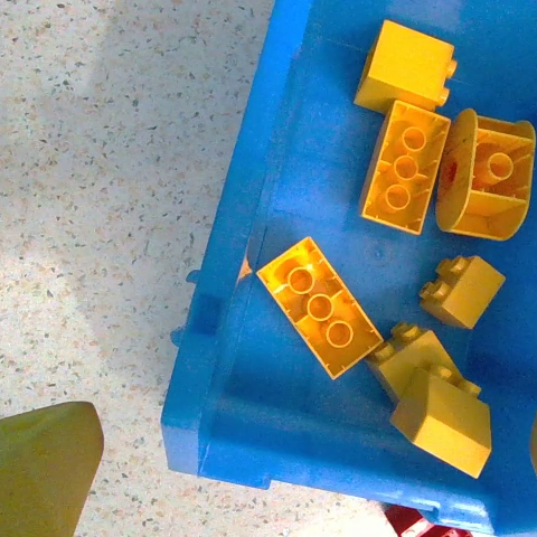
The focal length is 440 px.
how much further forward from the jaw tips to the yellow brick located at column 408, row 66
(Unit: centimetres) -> about 17.1 centimetres
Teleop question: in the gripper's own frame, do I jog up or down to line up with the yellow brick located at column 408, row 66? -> up
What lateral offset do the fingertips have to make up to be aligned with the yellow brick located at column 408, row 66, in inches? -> 1.8 inches right
